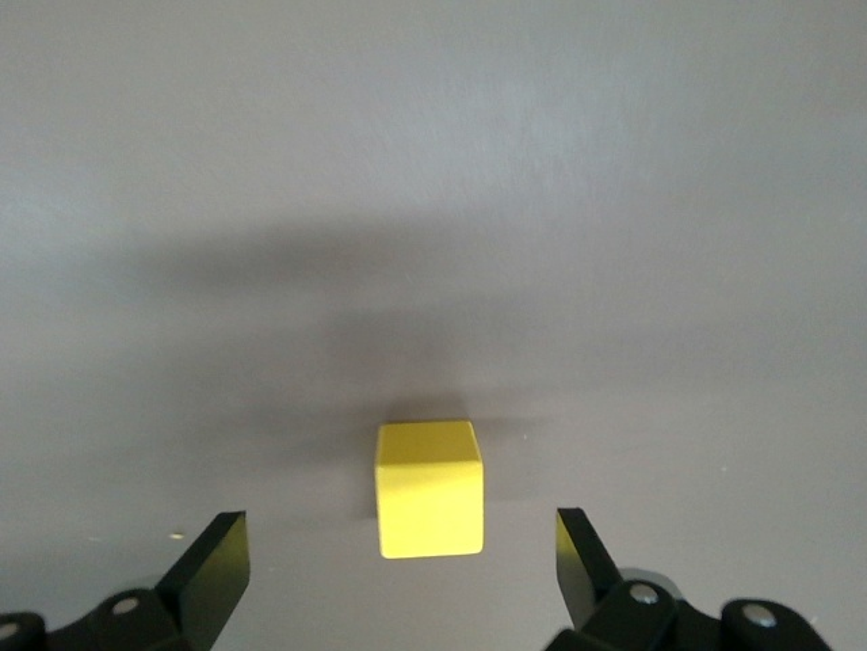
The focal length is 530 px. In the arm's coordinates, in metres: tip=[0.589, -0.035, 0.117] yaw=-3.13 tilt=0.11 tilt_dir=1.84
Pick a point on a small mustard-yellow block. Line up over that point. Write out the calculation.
Small mustard-yellow block: pixel (428, 461)
Spot straight below the gripper: (407, 391)
Gap right in the picture ≈ 0.011 m
Gap up in the picture ≈ -0.020 m
Picture right, in the arm's axes = (cos(yaw), sin(yaw)) = (cos(-3.13), sin(-3.13)) = (-1.000, -0.012)
Picture up, in the arm's axes = (-sin(yaw), cos(yaw)) = (0.012, -1.000)
Move = gap right × picture right + gap up × picture up = 0.011 × (-1.000, -0.012) + (-0.020) × (0.012, -1.000) = (-0.011, 0.020) m
New position = tip + move = (0.589, -0.035) + (-0.011, 0.020) = (0.578, -0.015) m
Length of the move = √((-0.011)² + 0.020²) = 0.023 m
Already lined up (within 0.02 m)? 0.023 ≥ 0.02, so no
